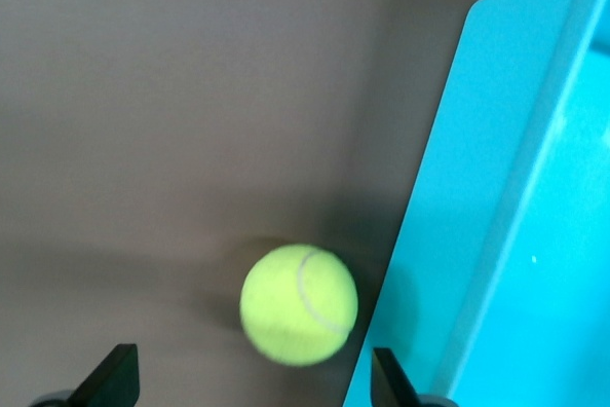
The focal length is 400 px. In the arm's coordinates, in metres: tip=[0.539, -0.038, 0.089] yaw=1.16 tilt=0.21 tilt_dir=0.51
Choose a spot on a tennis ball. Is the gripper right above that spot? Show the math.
Tennis ball: pixel (300, 303)
Spot straight below the gripper: (244, 288)
Error right in the picture ≈ 0.028 m
Error up in the picture ≈ -0.002 m
Picture right, in the arm's axes = (cos(yaw), sin(yaw)) = (cos(1.16), sin(1.16)) = (0.399, 0.917)
Picture up, in the arm's axes = (-sin(yaw), cos(yaw)) = (-0.917, 0.399)
Move = error right × picture right + error up × picture up = 0.028 × (0.399, 0.917) + (-0.002) × (-0.917, 0.399) = (0.013, 0.025) m
New position = tip + move = (0.539, -0.038) + (0.013, 0.025) = (0.552, -0.013) m
Distance to move = √(0.013² + 0.025²) = 0.028 m
Lined up (within 0.02 m)? 0.028 ≥ 0.02, so no
